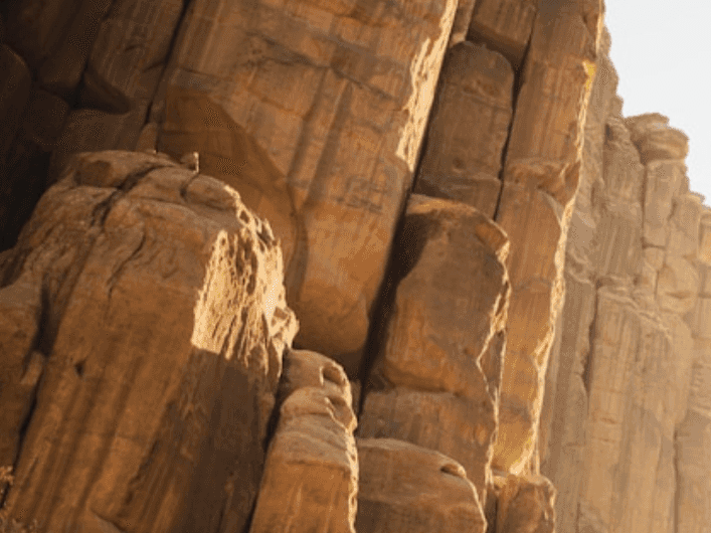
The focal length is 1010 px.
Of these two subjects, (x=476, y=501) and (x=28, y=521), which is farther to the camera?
(x=476, y=501)

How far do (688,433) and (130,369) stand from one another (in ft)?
213

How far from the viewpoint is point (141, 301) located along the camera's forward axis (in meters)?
19.3

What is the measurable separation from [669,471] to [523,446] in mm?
41528

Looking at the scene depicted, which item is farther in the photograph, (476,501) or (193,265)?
(476,501)

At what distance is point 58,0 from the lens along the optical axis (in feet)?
99.2

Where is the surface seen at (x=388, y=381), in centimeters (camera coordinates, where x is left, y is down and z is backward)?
(-105, 343, -2993)

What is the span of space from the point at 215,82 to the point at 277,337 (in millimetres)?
9208

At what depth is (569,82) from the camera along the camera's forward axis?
1570 inches

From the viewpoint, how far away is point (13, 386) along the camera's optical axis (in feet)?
59.6

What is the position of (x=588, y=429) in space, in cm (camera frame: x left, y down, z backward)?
(-1622, 1132, -6832)

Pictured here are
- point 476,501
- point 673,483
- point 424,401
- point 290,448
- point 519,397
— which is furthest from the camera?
point 673,483

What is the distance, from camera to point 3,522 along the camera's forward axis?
676 inches

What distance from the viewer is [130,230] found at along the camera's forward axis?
1995cm

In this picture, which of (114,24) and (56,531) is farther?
(114,24)

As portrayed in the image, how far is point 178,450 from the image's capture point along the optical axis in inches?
761

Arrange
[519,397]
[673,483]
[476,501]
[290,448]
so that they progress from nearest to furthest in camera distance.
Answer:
[290,448] < [476,501] < [519,397] < [673,483]

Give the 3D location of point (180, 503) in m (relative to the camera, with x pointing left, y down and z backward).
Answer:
(3.23, 4.47, -19.27)

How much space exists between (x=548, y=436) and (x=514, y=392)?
101 feet

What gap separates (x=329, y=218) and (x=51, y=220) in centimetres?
1053

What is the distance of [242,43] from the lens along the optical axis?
30.0m

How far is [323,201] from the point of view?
29566 mm

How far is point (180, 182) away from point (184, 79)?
8.49m
